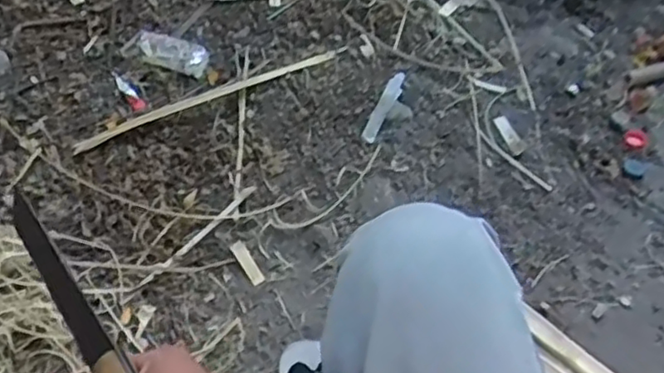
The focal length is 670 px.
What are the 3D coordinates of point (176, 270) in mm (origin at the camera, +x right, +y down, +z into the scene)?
(-217, 118, 931)

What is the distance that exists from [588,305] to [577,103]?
0.395 metres

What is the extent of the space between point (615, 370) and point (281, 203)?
50.1 centimetres

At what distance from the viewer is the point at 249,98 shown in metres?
1.081

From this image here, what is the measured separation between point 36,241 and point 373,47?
2.540 feet

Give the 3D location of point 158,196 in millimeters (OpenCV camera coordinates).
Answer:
(-253, 15, 977)

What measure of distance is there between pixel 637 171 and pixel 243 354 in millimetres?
675

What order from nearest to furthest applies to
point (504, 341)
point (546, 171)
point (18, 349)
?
1. point (504, 341)
2. point (18, 349)
3. point (546, 171)

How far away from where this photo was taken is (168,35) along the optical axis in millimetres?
1111

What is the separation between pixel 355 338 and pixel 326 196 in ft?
2.032

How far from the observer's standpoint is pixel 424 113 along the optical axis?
1.103 meters

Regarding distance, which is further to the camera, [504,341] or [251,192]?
[251,192]

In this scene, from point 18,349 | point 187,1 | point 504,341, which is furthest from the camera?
point 187,1

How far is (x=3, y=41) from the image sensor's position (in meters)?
1.040

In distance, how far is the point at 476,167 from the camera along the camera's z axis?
103.5 cm

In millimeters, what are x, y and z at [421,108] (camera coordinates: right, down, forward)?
(148, -130, 1107)

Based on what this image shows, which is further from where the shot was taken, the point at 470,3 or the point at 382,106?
the point at 470,3

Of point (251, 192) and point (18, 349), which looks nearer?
point (18, 349)

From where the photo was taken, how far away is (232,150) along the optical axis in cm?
103.1

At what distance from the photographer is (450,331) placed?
1.306 ft

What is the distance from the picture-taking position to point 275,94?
109.1 cm

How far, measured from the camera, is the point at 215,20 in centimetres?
114.5

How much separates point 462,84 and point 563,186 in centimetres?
24.8
